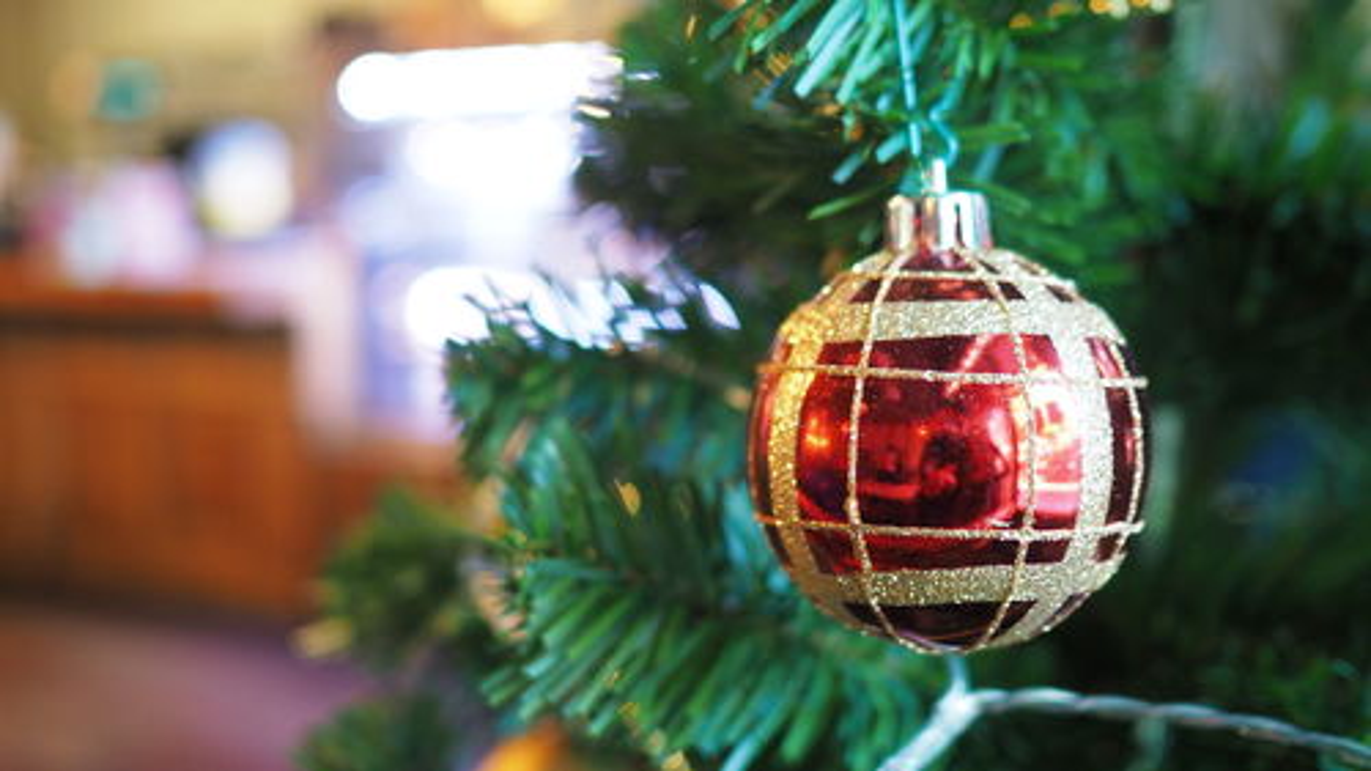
What gripper opening do I need for the christmas ornament? No need to be exact.
approx. 6 cm
How far does the ornament cap seen at (939, 218) lie from the point of view of this shot? No need to be exact.
approx. 36 cm
3.2 cm wide hole, the ornament cap seen at (939, 218) pass or not
yes
